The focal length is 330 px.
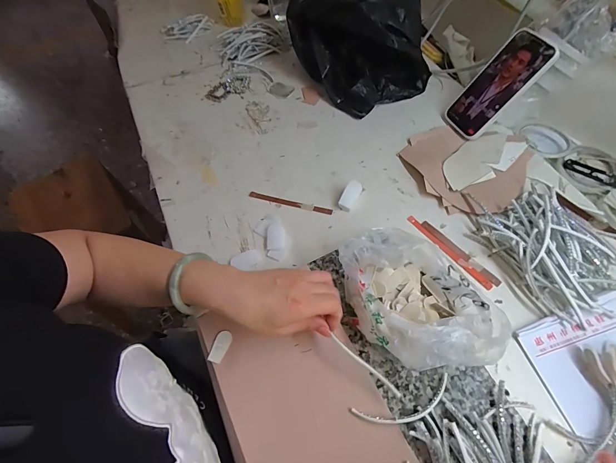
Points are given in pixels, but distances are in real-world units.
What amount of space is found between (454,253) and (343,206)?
6.95 inches

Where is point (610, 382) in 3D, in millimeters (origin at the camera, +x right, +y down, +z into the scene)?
(339, 169, 370)

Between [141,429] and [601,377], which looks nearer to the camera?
[141,429]

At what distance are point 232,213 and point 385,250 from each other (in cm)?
25.2

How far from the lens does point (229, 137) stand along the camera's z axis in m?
0.615

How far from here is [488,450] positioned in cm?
32.5

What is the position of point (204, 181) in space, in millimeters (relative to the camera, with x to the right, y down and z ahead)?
(-178, -86, 568)

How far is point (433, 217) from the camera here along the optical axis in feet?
1.666

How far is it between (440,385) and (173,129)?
61.4cm

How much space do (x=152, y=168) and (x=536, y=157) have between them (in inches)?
25.69

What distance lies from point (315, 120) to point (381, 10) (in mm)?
231

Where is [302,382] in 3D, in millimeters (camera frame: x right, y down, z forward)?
(-6, 177, 385)

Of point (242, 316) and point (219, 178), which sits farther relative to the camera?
point (219, 178)

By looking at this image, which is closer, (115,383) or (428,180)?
(115,383)

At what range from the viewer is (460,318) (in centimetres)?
34.7

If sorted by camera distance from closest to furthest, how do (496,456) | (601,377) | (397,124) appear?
(496,456) → (601,377) → (397,124)

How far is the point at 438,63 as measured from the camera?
73.4cm

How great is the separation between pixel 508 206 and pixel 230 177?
441 millimetres

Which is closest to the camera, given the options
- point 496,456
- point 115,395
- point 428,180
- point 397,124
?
point 115,395

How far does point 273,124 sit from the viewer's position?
24.87 inches

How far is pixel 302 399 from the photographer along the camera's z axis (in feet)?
1.242

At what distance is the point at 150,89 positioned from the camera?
0.704m

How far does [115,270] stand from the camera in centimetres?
35.5
